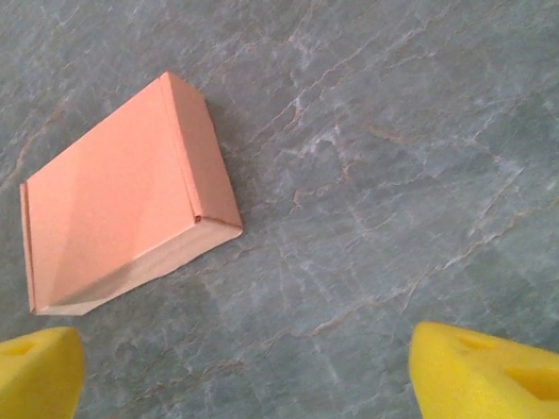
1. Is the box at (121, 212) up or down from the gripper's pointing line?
down
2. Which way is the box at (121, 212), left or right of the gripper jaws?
left
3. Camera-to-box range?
9.7 inches
